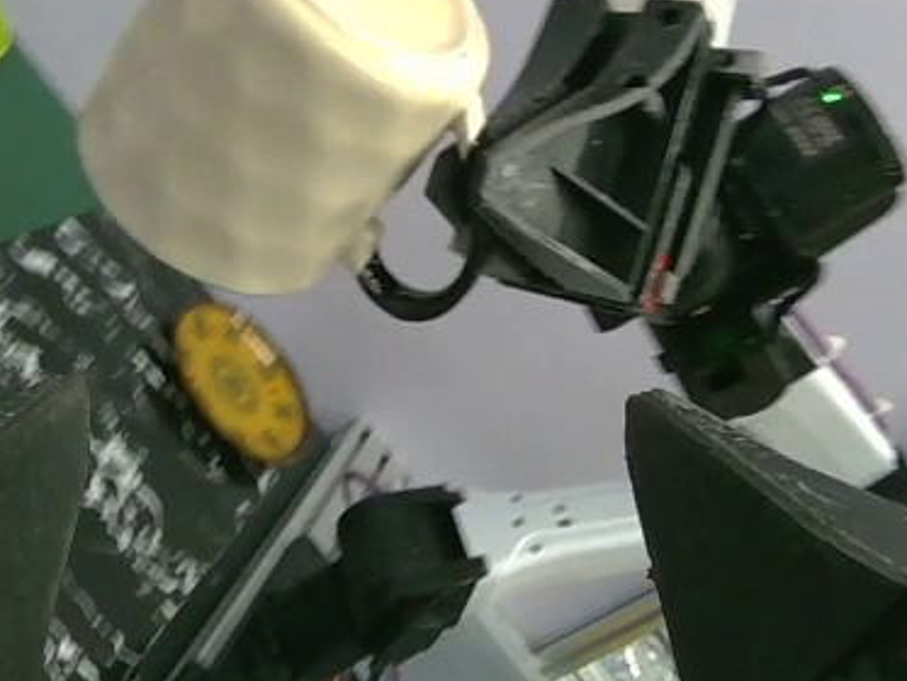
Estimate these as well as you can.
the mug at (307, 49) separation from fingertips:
0.097 m
